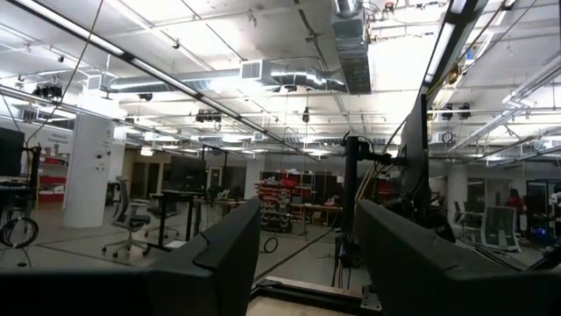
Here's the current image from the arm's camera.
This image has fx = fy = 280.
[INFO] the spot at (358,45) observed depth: 2.62 m
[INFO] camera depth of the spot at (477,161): 4.48 m
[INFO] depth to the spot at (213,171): 4.86 m
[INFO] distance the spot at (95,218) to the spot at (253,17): 3.54 m
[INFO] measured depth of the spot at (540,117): 4.14 m
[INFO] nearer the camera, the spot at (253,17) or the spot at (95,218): the spot at (253,17)
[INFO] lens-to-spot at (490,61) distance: 3.24 m
